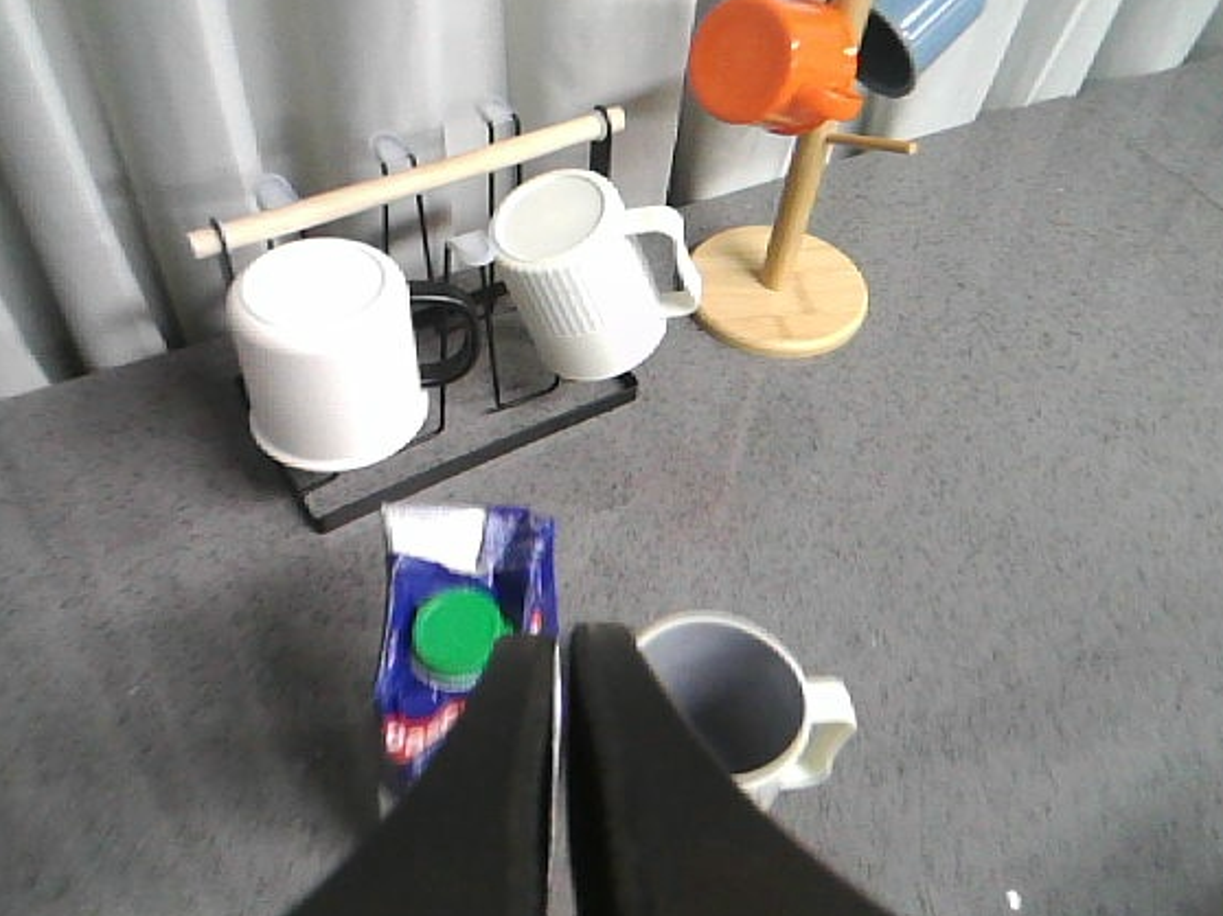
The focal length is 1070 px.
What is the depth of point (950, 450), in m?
0.690
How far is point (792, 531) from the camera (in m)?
0.654
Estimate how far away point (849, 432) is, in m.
0.704
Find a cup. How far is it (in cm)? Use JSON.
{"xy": [592, 305], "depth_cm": 59.1}
